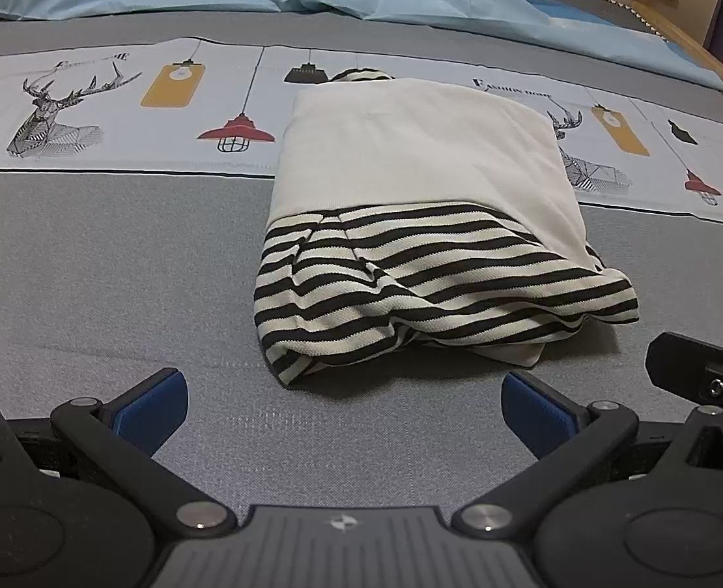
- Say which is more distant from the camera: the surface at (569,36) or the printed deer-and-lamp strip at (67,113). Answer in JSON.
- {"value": "surface at (569,36)"}
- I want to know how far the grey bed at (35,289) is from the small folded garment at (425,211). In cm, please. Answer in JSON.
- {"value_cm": 30.5}
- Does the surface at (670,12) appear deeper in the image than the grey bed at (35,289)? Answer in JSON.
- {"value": true}
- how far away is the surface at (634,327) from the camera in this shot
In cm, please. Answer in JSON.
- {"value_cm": 37.2}
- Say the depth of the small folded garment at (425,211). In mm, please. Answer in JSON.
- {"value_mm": 321}
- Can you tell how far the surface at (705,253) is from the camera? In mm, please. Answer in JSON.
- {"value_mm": 454}
